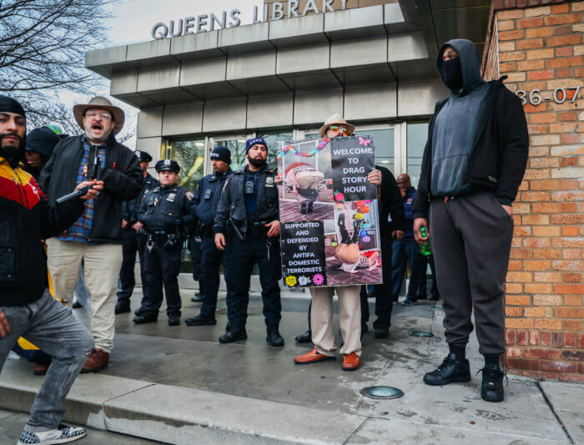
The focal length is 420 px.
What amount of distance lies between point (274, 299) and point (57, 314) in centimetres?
227

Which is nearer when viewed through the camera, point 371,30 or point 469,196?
point 469,196

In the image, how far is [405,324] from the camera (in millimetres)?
5086

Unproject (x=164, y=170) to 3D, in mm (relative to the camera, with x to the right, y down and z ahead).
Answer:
(-1687, -686, 5574)

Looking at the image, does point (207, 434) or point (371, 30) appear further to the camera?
point (371, 30)

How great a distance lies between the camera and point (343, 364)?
131 inches

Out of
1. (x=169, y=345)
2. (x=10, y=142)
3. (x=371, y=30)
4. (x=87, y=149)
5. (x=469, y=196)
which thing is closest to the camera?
(x=10, y=142)

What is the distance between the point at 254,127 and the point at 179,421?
7031mm

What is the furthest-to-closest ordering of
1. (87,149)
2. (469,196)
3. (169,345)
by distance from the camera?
1. (169,345)
2. (87,149)
3. (469,196)

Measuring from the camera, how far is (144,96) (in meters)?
9.02

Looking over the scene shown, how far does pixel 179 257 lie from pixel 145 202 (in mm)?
905

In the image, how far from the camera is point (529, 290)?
3051 mm

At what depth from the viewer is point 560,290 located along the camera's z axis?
9.80 feet

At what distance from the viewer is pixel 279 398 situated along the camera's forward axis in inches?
107

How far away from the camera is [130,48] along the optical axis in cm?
882

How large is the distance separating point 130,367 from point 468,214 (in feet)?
9.41

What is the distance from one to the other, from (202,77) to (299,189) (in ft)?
19.2

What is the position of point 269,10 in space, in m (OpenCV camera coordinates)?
(-0.45, -4.20, 8.33)

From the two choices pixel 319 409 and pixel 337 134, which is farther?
pixel 337 134

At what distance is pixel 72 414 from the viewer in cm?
271

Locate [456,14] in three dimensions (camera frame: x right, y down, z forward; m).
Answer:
(2.18, -2.75, 5.57)

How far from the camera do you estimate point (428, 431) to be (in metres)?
2.14

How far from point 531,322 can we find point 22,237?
3.28m
